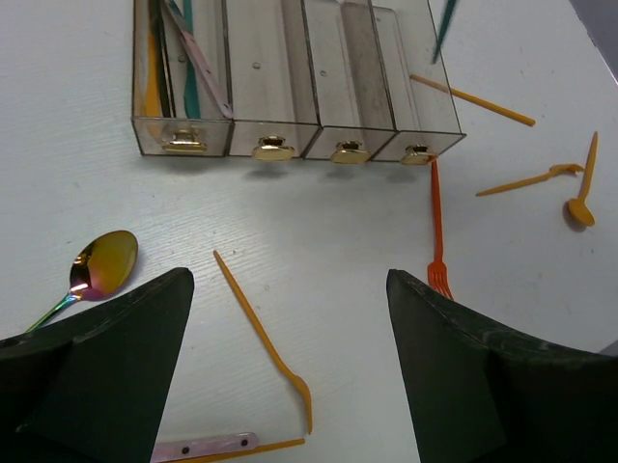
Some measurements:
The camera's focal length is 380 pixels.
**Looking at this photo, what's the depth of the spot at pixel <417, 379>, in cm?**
11.0 cm

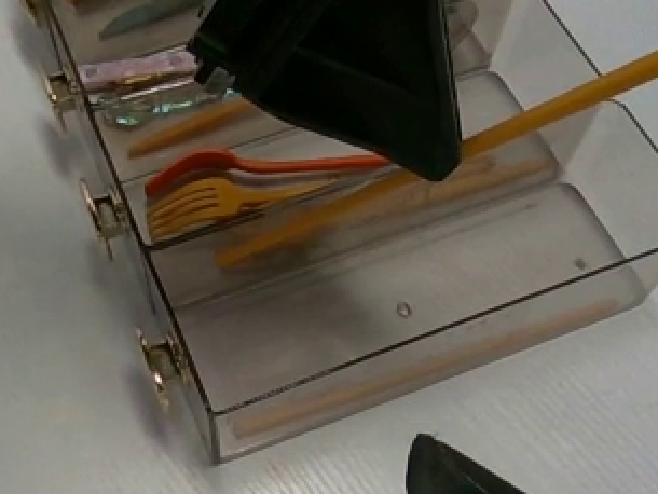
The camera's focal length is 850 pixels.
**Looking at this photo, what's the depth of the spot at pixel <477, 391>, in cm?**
38.8 cm

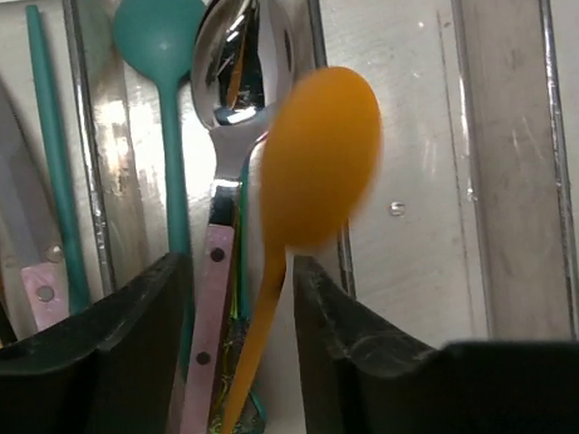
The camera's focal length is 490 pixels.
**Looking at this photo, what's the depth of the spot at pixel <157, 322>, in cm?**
10.5 cm

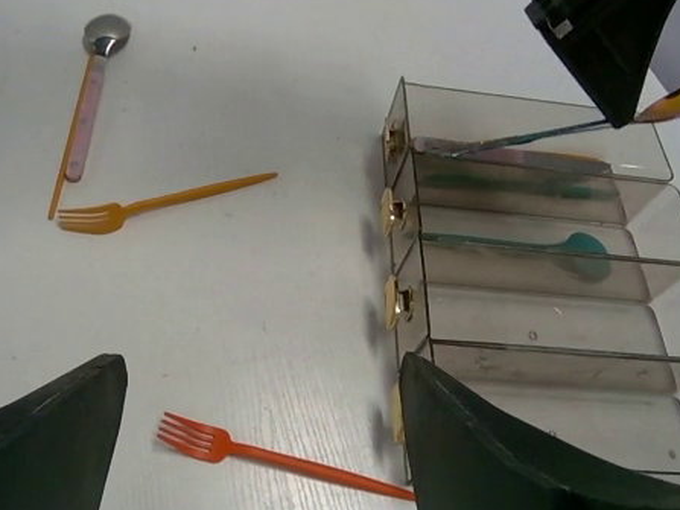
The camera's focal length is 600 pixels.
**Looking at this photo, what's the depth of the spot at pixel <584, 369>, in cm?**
42.3 cm

